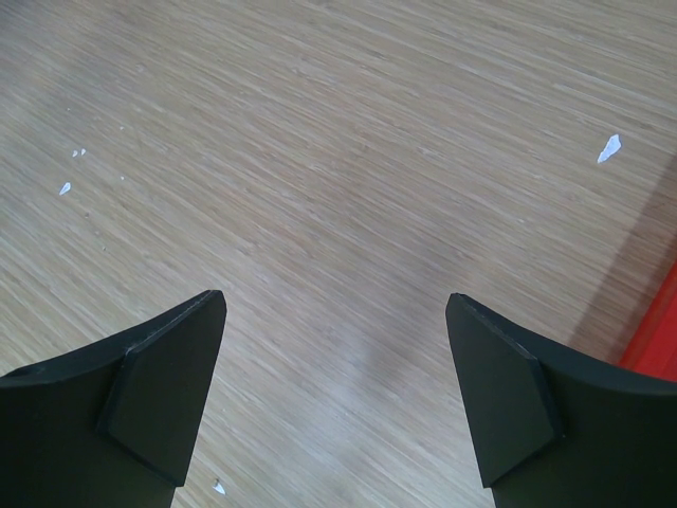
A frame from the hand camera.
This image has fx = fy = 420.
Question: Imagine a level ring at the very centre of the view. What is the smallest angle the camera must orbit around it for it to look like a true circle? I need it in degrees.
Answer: 17

